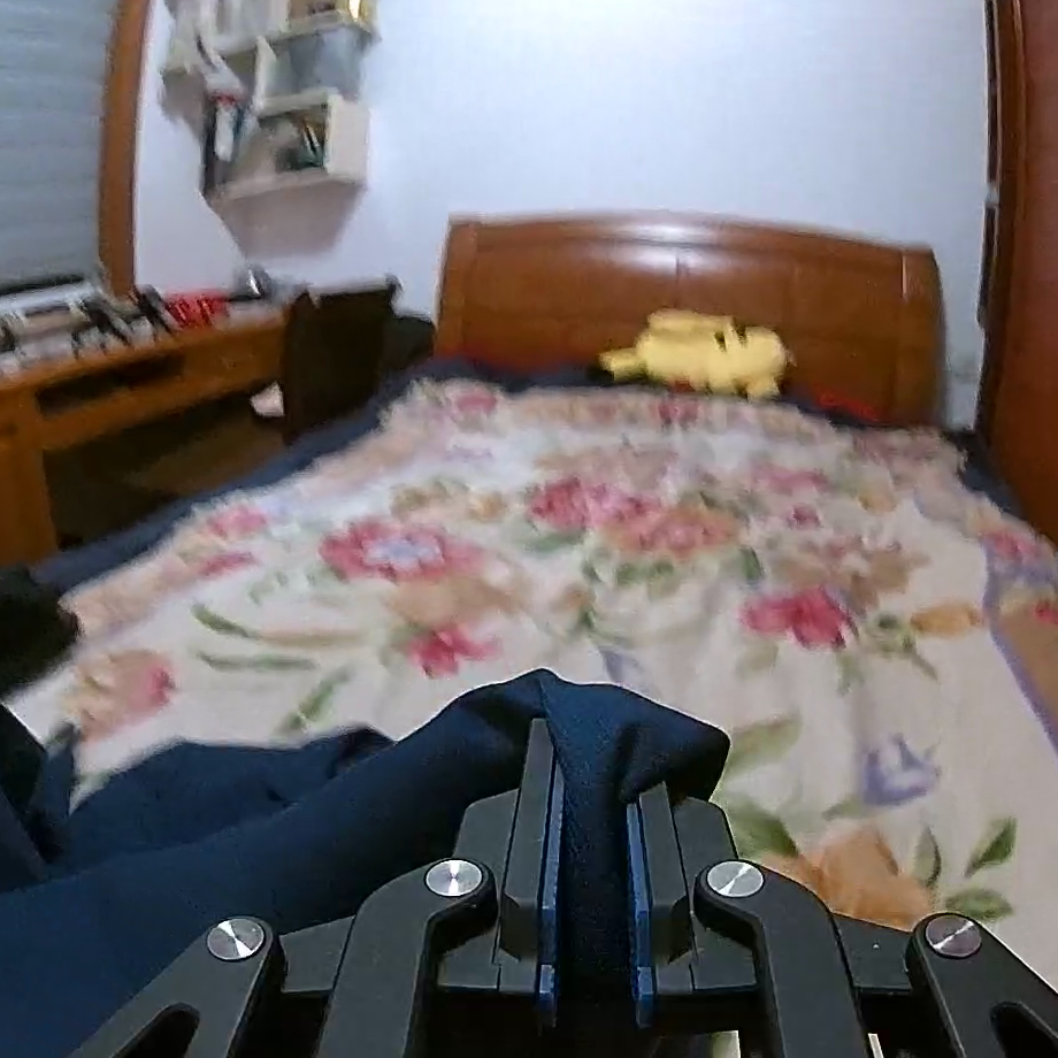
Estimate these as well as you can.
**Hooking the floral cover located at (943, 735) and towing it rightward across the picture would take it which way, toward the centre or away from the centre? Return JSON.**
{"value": "away from the centre"}

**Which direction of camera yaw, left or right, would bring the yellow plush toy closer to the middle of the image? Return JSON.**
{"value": "right"}

